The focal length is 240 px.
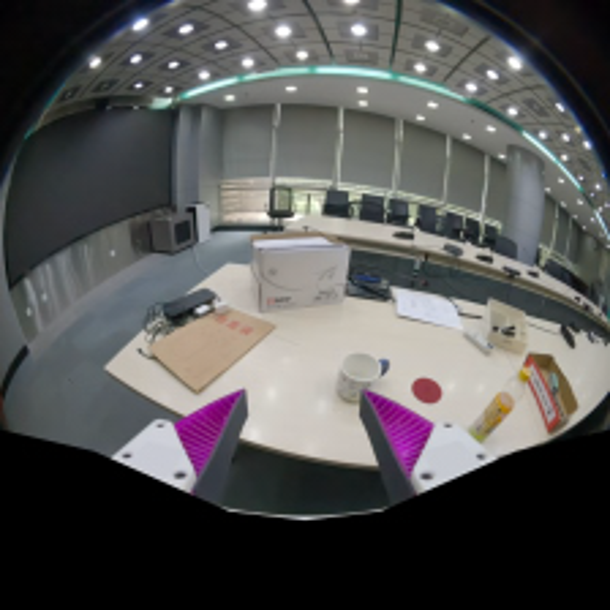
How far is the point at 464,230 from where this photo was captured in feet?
14.780

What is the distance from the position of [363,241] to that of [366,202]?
2.988 m

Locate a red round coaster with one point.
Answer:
(428, 390)

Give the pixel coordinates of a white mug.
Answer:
(363, 377)

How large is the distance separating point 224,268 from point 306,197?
439.3cm

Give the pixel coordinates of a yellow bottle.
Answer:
[494,415]

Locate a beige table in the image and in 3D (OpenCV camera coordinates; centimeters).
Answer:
[273,349], at (-8.9, 12.8, 65.7)

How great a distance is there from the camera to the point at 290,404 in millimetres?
497

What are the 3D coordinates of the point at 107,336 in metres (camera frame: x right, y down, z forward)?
(-1.889, 0.306, 1.649)

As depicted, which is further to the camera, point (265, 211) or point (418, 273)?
point (265, 211)

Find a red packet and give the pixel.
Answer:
(548, 393)

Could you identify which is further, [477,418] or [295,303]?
[295,303]

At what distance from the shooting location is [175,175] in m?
3.409

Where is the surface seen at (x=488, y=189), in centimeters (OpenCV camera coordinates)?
(489.0, -306.5, 426.2)

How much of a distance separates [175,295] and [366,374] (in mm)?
2460

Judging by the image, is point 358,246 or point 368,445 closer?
point 368,445

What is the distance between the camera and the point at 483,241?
4688 millimetres

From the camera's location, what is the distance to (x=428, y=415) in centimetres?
46.2

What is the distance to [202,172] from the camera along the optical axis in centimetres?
383.9

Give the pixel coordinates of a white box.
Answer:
[300,270]

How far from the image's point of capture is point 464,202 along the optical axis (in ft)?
15.153

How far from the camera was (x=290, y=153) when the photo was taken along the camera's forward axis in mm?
4450

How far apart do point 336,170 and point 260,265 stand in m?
4.849
